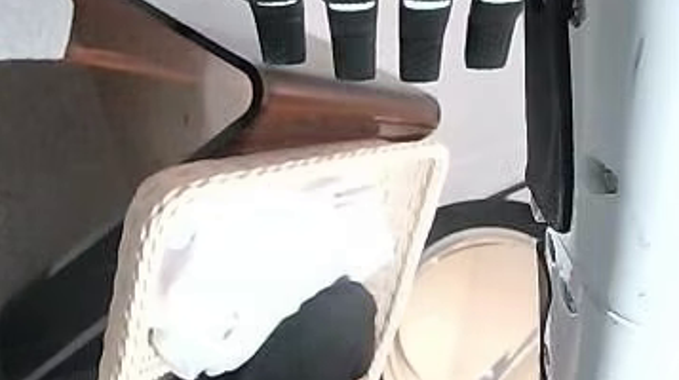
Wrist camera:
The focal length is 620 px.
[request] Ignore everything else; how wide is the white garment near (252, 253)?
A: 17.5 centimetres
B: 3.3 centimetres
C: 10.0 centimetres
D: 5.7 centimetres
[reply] A
